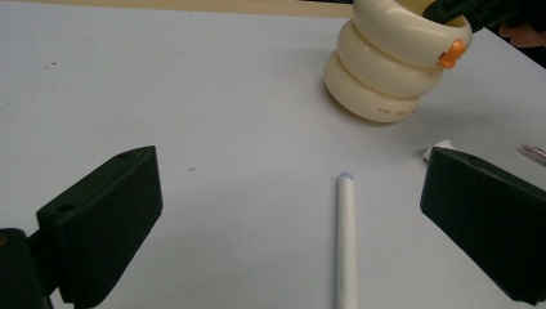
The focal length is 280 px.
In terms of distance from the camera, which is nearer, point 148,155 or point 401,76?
point 148,155

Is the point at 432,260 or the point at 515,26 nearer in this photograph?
the point at 432,260

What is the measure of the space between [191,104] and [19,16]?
18.3 cm

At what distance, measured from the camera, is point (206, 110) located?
0.237 m

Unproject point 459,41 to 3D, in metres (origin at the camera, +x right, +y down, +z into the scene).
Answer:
(0.143, -0.086, 0.211)

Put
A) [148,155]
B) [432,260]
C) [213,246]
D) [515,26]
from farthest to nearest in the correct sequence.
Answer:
[515,26], [432,260], [213,246], [148,155]

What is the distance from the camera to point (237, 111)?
0.245 m

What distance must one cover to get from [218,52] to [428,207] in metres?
0.260

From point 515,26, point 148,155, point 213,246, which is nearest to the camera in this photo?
point 148,155

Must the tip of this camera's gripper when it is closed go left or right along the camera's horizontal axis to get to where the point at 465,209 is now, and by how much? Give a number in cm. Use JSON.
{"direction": "right", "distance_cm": 4.5}

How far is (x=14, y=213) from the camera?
15.2 centimetres

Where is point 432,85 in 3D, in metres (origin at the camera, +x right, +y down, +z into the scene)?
(0.143, -0.061, 0.246)

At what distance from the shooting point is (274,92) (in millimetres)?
274

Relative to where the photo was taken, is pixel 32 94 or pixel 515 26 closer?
pixel 32 94

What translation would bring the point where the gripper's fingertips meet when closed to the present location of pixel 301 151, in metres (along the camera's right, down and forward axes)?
(0.015, -0.009, 0.121)

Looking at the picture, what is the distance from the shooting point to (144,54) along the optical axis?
0.262m

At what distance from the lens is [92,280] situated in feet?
0.203

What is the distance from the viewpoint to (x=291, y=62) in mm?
315

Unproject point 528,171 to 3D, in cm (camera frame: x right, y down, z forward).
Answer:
(27.2, 1.9, 29.3)

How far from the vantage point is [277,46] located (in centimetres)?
33.0

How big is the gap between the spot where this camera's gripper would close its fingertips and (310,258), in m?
0.089

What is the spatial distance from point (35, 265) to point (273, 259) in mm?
135

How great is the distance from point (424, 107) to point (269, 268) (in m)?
0.268

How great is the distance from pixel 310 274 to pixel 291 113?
0.468 ft

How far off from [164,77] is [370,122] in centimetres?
20.1

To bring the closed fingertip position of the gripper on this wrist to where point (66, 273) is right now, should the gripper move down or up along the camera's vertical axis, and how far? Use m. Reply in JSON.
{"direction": "down", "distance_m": 0.019}

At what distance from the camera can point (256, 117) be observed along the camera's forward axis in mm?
245
